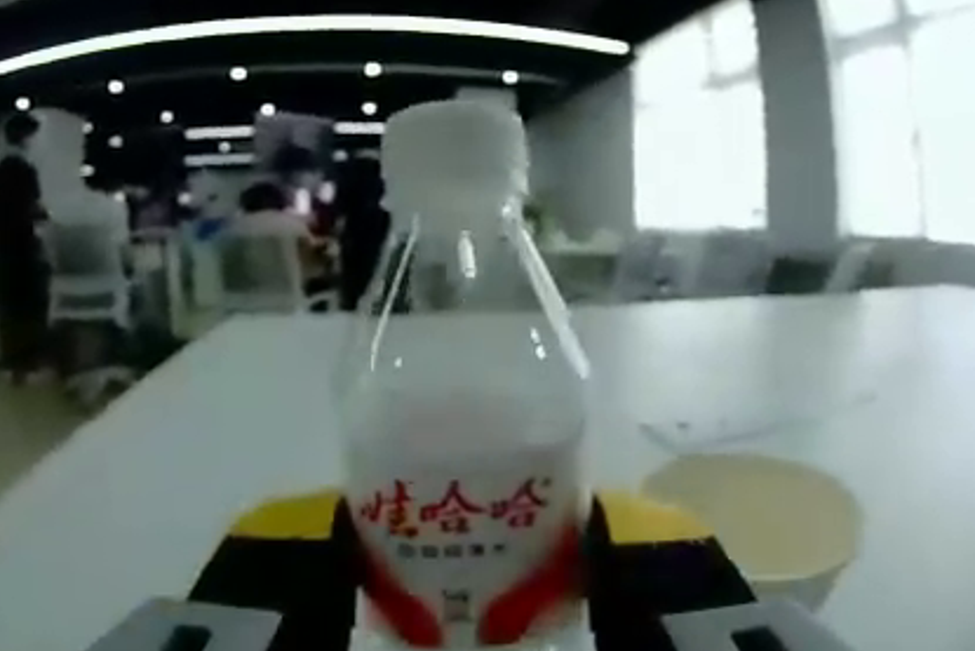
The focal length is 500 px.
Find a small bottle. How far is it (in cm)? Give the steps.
Location: (464, 365)
Endpoints: (339, 376), (586, 376)
Size in the image = 586 - 339 = 247 px
Real size ~ 4.6 cm
Depth = focal length * real size / size in the image = 500 * 4.6 / 247 = 9.3 cm
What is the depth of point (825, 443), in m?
0.289
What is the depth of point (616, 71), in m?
4.655
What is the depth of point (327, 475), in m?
0.284
